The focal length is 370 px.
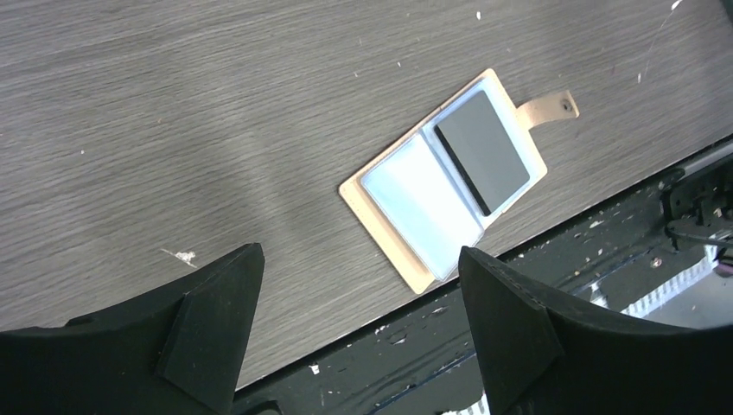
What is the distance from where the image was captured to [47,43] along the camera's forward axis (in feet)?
0.66

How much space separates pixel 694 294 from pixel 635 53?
0.27m

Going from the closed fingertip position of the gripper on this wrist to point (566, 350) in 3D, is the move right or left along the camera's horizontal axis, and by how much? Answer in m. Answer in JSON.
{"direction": "right", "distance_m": 0.042}

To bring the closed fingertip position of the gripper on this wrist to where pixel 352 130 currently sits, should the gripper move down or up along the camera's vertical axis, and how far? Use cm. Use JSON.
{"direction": "up", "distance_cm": 7.4}

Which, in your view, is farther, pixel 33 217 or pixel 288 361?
pixel 288 361

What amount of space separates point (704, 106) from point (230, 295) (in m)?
0.50

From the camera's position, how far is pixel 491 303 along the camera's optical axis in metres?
0.11

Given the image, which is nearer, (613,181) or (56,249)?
(56,249)

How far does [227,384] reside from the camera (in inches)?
4.44

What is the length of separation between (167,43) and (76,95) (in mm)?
58

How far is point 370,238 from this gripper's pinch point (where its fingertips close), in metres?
0.13

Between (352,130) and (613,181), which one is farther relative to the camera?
(613,181)

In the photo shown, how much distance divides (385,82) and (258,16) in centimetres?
9.3

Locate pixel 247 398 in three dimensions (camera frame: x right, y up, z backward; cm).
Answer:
(-8.2, -13.0, -25.6)

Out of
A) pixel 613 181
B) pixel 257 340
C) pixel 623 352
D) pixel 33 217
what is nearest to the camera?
pixel 623 352

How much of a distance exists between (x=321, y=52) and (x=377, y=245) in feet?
0.46

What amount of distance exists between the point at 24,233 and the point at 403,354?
0.26 meters

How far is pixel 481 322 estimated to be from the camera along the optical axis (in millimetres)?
122

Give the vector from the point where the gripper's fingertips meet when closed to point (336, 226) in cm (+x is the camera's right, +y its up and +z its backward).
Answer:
(-1.8, 0.5, -11.7)

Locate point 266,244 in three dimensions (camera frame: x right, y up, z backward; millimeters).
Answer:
(-67, -24, -251)

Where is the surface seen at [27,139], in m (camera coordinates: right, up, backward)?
(-0.186, 0.038, -0.203)

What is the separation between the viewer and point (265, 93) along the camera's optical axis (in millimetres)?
242

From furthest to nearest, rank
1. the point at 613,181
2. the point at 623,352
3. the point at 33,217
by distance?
1. the point at 613,181
2. the point at 33,217
3. the point at 623,352

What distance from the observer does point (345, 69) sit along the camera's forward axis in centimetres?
25.8

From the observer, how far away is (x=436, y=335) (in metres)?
0.30

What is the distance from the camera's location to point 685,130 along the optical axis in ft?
1.25

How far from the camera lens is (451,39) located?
0.28m
